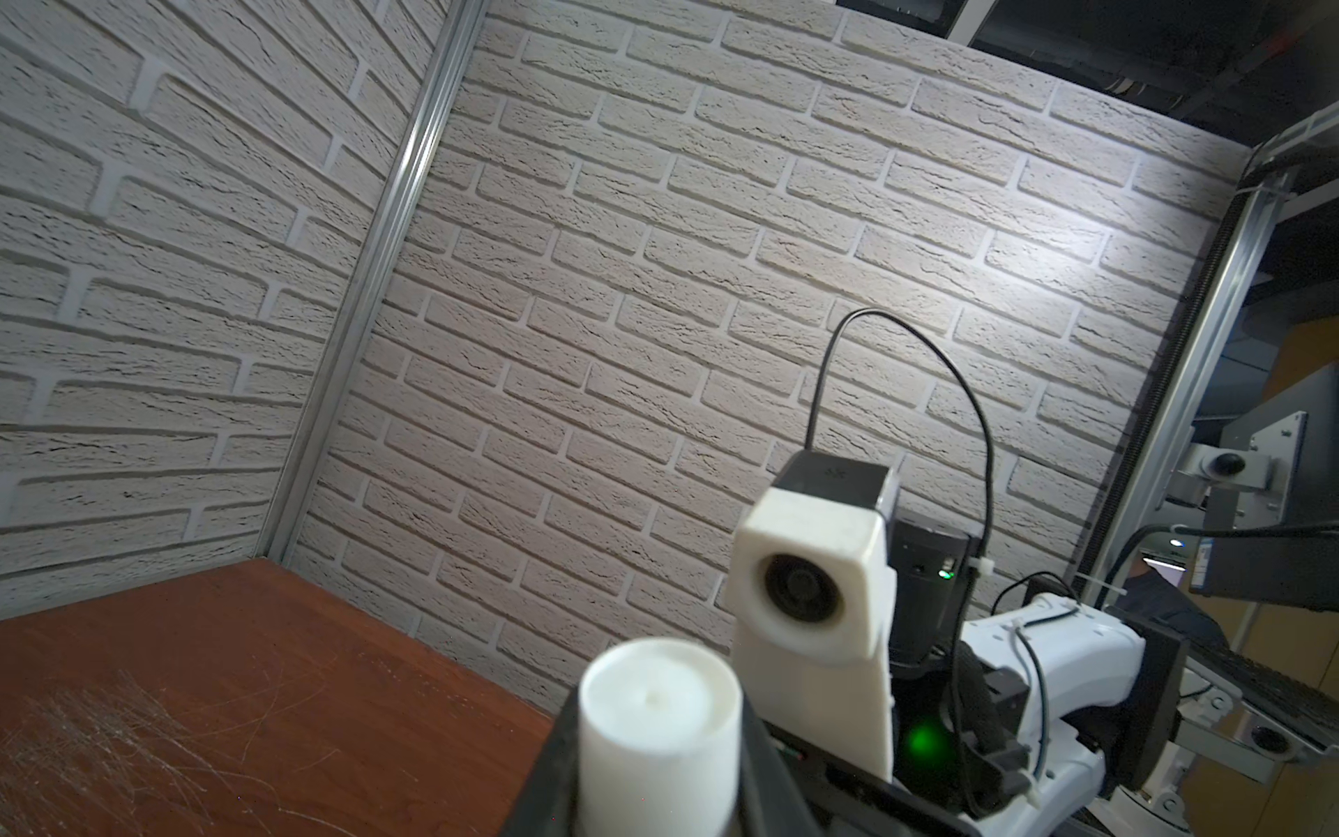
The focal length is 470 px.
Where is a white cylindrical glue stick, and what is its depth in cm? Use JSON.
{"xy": [662, 695], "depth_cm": 7.1}
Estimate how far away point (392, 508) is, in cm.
69.6
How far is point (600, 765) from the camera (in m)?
0.067
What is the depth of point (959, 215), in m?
0.590
